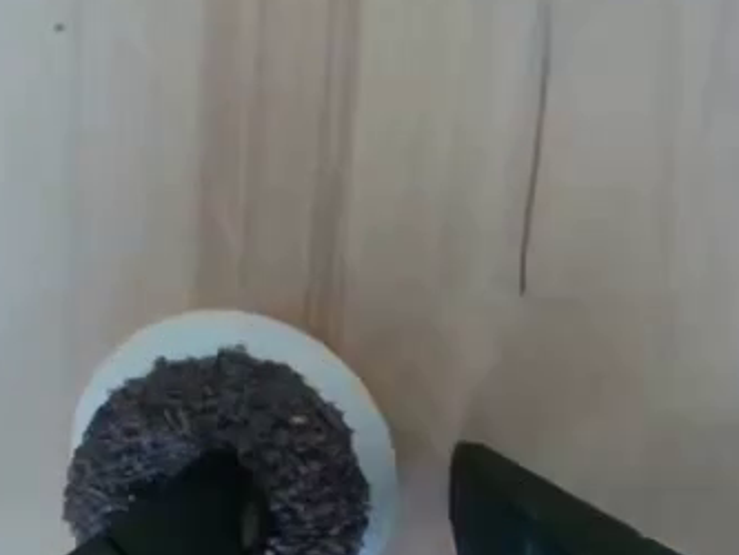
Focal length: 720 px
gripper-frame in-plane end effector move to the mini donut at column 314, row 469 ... left 0.008m / up 0.007m
